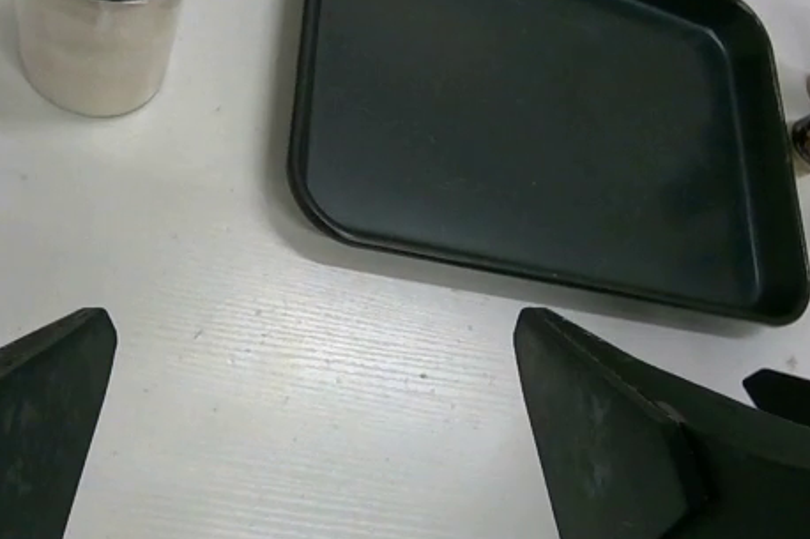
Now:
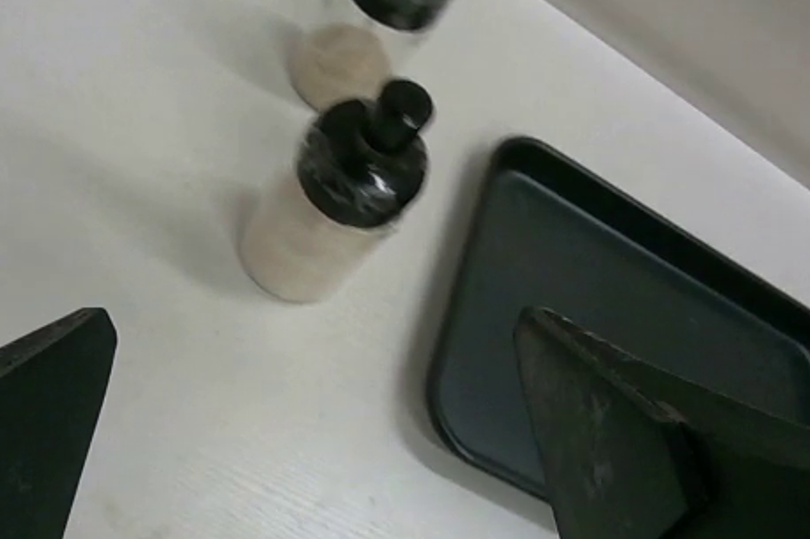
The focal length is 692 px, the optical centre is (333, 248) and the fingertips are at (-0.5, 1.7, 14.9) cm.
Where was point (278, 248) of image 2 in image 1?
[56, 54]
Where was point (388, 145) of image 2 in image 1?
out of view
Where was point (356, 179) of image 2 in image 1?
out of view
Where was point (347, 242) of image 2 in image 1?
[138, 24]
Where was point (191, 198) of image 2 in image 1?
out of view
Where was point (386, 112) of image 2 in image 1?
out of view
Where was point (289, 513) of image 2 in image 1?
[164, 351]
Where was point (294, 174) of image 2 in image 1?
out of view
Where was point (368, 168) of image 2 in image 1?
out of view
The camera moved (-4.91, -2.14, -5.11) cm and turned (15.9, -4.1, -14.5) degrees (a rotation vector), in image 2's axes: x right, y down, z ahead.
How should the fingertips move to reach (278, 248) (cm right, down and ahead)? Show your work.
Match in image 1: (56, 54)
Lens distortion: small
With the camera's turn undone = (56, 54) rotated by (-15.9, 4.1, 14.5) degrees = (153, 199)
Shift in x = 153 - 278 = -125 px
Pixels from centre = 153 - 333 = -180 px
Depth = (focal length * move right - pixels from centre * move ahead) / shift = (692 * (-4.91) - (-180) * (-5.11)) / (-125) = (-3397.72 - 919.8) / (-125) = -4317.52 / (-125) = 34.5 cm
Right of the camera = (x - centre x) * depth / focal length = (278 - 333) * 34.5 / 692 = -2.7 cm
Down from the camera = (y - centre y) * depth / focal length = (248 - 248) * 34.5 / 692 = 0.0 cm
From the fingertips = (right, down, depth) - fingertips = (-2.7, 0.0, 34.5) - (-0.5, 1.7, 14.9) = (-2.2, -1.7, 19.6) cm
Between the fingers? no
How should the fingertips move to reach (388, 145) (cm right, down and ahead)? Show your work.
Match in image 1: out of view, so can't triangulate
Estimated depth ~ 28.2 cm
Right of the camera = (x - centre x) * depth / focal length = (388 - 333) * 28.2 / 692 = 2.2 cm
Down from the camera = (y - centre y) * depth / focal length = (145 - 248) * 28.2 / 692 = -4.2 cm
From the fingertips = (right, down, depth) - fingertips = (2.2, -4.2, 28.2) - (-0.5, 1.7, 14.9) = (2.7, -5.9, 13.3) cm
Between the fingers? no
